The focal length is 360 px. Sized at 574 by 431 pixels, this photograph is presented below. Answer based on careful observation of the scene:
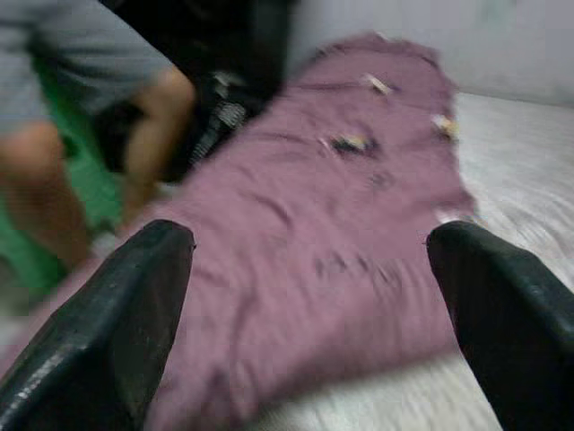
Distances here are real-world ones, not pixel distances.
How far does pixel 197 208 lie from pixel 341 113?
551 mm

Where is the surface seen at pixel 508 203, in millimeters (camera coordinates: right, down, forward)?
(406, -13, 664)

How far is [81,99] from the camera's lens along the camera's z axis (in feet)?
2.835

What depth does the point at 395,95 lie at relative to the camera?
1087 millimetres

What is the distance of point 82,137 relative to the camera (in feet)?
3.089

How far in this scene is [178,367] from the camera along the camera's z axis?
27.2 cm

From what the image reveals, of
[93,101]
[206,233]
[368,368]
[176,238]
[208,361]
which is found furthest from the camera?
[93,101]

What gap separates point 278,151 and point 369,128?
257mm

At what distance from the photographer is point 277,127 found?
0.839m

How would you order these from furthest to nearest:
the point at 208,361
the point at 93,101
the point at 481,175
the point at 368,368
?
the point at 93,101 → the point at 481,175 → the point at 368,368 → the point at 208,361

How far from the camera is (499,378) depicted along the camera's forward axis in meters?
0.073

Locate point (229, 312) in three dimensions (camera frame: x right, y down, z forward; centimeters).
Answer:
(-4.9, 8.7, 31.3)

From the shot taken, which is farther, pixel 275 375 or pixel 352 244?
pixel 352 244

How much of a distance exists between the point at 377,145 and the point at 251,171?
28.8 cm

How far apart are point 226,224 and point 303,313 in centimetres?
20.8

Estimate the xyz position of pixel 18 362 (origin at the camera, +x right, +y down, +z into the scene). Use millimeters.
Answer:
(-39, 22, 54)

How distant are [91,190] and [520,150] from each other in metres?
1.113

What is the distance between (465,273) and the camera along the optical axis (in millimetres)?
85

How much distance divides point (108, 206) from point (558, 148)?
3.987 feet

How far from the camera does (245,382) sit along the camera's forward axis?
273mm

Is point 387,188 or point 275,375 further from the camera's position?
point 387,188

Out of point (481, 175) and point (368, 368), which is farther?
point (481, 175)

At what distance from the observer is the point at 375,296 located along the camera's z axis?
33.3 centimetres
